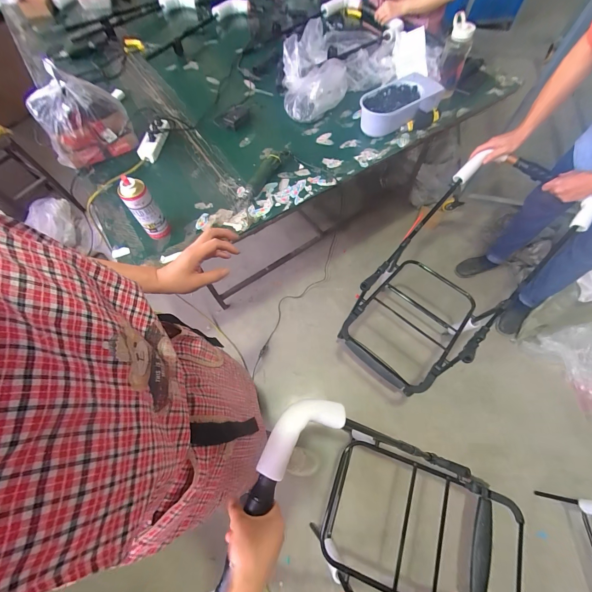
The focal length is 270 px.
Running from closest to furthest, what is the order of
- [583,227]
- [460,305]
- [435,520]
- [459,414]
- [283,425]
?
1. [283,425]
2. [583,227]
3. [435,520]
4. [459,414]
5. [460,305]

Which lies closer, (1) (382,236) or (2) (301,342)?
(2) (301,342)

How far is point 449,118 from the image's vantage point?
103.9 centimetres

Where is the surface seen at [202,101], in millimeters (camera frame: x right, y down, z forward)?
(-345, -726, 1037)

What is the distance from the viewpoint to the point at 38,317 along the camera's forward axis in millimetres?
191

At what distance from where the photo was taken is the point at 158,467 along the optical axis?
246mm

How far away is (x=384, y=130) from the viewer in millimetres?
984

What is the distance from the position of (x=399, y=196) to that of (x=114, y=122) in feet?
4.60

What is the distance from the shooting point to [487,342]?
132.5 centimetres

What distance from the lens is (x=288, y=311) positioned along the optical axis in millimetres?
1396

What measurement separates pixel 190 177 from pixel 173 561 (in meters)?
1.49

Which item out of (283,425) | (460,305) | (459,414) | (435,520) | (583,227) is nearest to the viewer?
(283,425)

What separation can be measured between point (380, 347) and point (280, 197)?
3.032ft

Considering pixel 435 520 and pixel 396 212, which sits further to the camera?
pixel 396 212

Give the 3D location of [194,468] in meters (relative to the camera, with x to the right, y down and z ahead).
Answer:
(-0.134, 0.230, 0.365)

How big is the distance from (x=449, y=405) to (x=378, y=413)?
1.011 feet

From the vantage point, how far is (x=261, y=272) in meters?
1.38

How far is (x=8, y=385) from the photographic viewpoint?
15.7cm

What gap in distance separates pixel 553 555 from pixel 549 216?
54.24 inches

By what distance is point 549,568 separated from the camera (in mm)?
1001

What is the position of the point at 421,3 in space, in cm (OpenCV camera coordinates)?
(59.1, -137.2, 129.4)

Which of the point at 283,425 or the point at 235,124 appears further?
the point at 235,124

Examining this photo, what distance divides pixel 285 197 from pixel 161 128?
0.48m
